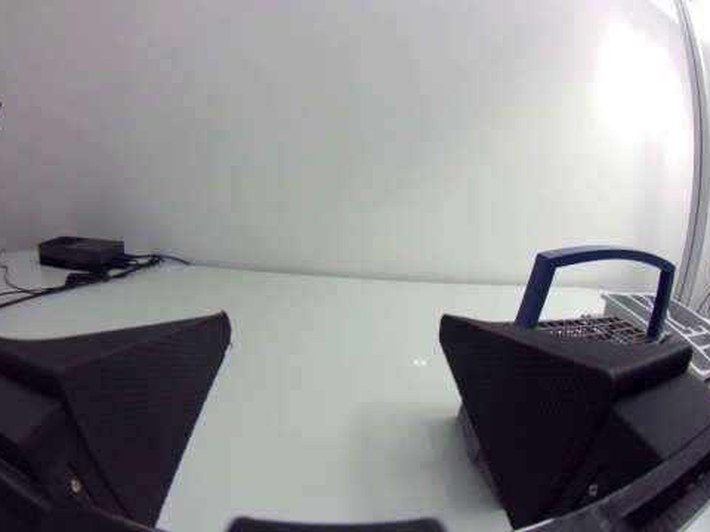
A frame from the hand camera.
The image puts the basket at (610, 319) at a depth of 322 millimeters.
Relative to the camera, the spot at (309, 203) sits at a depth of 769 millimeters.
The estimated depth of the spot at (363, 481) from the camera is 251 millimeters.
The 3D distance between the spot at (105, 170) and the basket at (610, 319) comes to 1099 millimeters.
The depth of the spot at (438, 204) is 792 millimeters.
The 3D distance between the spot at (71, 215) and the spot at (363, 481) comes to 1009 millimeters.
The spot at (445, 481) lies at a distance from the spot at (438, 204) of about 651 millimeters.
Between the spot at (71, 215) and the spot at (445, 481), the lens is nearest to the spot at (445, 481).
